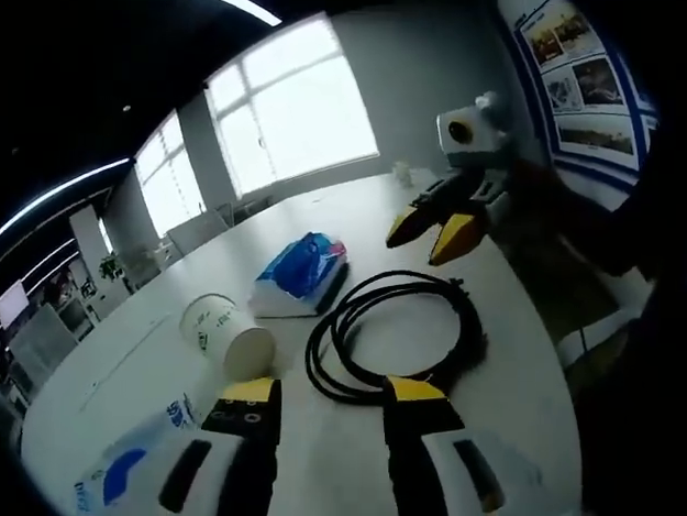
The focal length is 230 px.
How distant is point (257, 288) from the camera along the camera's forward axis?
10.07 inches

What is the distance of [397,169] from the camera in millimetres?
947

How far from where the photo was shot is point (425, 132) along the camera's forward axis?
5.892 feet

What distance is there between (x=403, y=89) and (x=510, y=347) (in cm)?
224.4

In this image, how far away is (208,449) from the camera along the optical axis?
42 millimetres

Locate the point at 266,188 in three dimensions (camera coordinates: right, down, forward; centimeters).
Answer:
(-90.3, -82.7, 257.1)

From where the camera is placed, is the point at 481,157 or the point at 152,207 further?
the point at 152,207

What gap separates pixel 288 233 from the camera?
0.64m

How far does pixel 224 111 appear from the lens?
225.2 centimetres

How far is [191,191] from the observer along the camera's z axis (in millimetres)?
2894

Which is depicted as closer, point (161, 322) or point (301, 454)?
point (301, 454)

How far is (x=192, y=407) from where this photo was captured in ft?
0.43

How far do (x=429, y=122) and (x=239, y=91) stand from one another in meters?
2.20

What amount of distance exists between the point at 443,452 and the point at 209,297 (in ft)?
0.75

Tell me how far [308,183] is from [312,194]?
3.486ft

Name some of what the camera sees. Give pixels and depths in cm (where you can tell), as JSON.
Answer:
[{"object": "blue tissue pack", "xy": [303, 263], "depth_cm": 28.8}, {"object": "white bench", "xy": [518, 354], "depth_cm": 12.6}, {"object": "white paper cup", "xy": [224, 333], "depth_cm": 16.2}, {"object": "blue-and-white packet", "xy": [123, 471]}, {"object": "coiled black cable", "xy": [390, 333]}]

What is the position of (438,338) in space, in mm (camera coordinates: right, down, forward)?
(78, 65, 172)

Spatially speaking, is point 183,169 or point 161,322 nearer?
point 161,322
